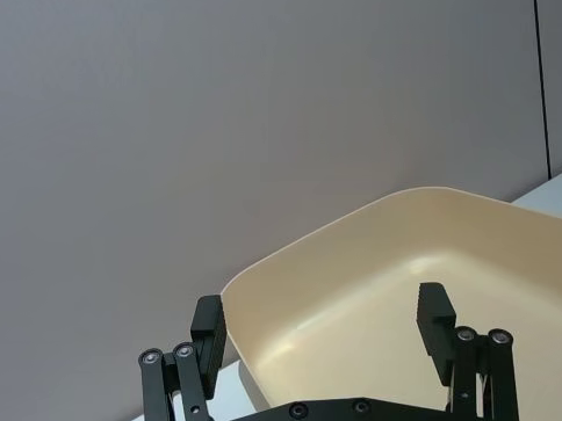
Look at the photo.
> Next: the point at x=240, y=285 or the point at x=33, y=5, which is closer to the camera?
point at x=33, y=5
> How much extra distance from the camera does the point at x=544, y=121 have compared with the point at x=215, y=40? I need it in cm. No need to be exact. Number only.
18
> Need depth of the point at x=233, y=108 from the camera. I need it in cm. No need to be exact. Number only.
37
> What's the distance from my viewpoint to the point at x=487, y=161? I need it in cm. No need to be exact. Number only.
50
